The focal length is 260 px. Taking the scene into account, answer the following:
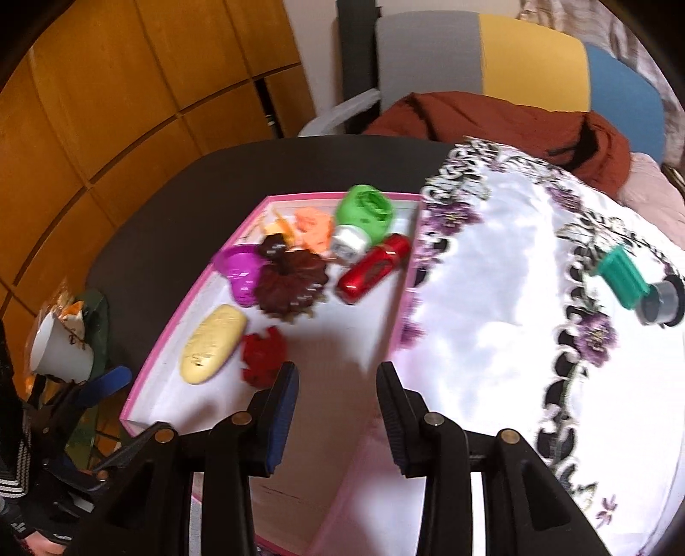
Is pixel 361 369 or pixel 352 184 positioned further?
pixel 352 184

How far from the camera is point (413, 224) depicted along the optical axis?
0.248 meters

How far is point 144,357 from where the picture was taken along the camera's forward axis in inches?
9.33

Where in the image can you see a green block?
[623, 278]

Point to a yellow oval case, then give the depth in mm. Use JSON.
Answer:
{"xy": [212, 343], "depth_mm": 186}

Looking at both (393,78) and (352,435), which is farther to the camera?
(393,78)

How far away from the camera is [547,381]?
139 millimetres

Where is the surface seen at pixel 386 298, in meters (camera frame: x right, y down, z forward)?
(0.039, 0.000, 0.207)

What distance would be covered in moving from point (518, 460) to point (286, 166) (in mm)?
476

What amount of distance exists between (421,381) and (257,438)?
0.396ft

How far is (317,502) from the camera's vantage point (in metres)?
0.126

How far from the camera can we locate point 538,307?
171mm

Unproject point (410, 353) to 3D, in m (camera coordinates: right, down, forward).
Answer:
(0.051, 0.038, 0.174)

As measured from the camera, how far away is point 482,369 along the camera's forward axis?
15.7 cm

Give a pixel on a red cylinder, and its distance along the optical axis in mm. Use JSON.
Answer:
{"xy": [373, 268], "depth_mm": 199}

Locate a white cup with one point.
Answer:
(60, 355)

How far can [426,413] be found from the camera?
0.081 m

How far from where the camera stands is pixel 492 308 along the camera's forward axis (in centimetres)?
18.1

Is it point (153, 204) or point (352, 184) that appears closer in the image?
point (352, 184)

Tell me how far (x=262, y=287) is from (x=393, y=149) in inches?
12.66

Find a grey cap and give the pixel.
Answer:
(662,300)

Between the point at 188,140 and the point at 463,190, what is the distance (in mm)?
899

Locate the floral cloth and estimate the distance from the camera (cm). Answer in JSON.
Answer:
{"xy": [492, 278], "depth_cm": 19.5}
